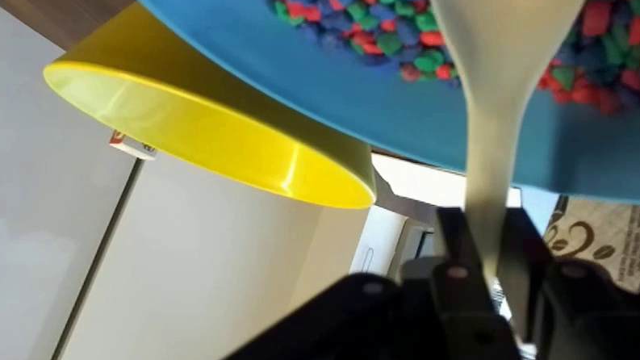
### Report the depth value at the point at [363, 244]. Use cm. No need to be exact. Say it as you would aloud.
One hundred seventy centimetres

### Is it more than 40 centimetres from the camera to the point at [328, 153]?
No

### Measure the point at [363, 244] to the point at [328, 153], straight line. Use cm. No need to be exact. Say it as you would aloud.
One hundred forty-seven centimetres

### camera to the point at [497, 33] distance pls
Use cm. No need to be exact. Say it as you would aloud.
Fourteen centimetres

